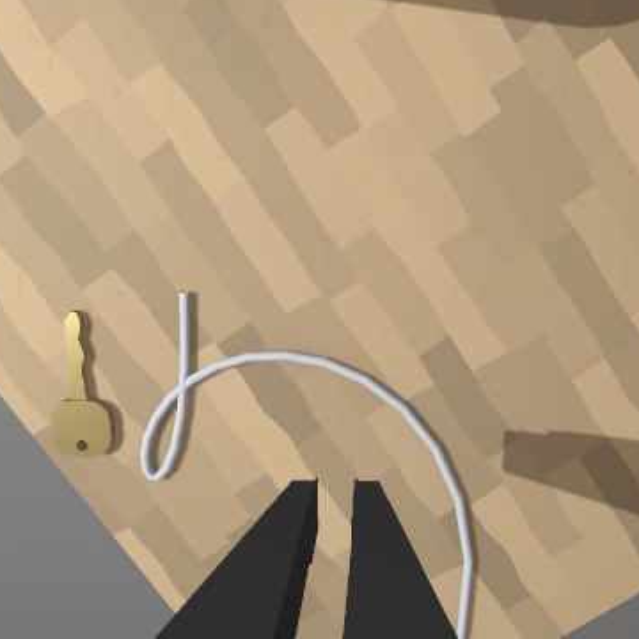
| wrist-cam vertical offset from the gripper's centerline to the point at (41, 75) | Up: 0.113 m |
| in-plane offset from the tool axis to the key at pixel (80, 405) | Left: 0.092 m / up: 0.004 m |
| lateral gap from the fingertips to the point at (439, 402) | Right: 0.031 m |
| sideways alignment to the point at (41, 75) | Left: 0.098 m |
